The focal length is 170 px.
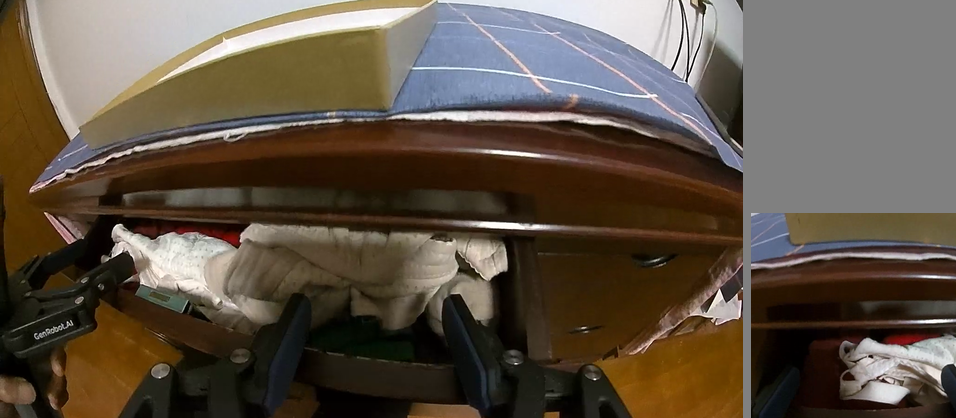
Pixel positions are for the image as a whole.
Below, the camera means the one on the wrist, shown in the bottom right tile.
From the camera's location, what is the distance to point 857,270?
8.6 centimetres

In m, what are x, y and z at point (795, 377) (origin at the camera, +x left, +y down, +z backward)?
(0.043, 0.045, -0.114)

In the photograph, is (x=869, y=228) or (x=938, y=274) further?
(x=869, y=228)

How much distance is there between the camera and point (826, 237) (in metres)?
0.111

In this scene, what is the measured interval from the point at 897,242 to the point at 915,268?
0.030 meters

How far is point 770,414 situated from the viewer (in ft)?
0.238

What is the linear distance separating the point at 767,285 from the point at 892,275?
0.231 ft

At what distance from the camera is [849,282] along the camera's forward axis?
85 millimetres

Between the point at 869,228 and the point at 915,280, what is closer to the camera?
the point at 915,280

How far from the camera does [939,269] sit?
3.22 inches

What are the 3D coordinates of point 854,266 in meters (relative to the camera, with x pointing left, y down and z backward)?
(-0.001, -0.026, -0.089)

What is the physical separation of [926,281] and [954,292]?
1.9 centimetres

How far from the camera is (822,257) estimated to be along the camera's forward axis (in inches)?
3.82

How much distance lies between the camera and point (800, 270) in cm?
9.3

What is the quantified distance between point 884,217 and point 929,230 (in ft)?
0.102

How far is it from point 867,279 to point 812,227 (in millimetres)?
62

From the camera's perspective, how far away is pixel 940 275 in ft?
0.257

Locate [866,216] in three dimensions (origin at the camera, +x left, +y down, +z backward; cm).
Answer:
(-0.7, -6.3, -9.5)

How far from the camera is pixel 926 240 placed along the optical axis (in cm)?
9.8

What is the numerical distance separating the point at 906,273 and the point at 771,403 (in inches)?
3.93
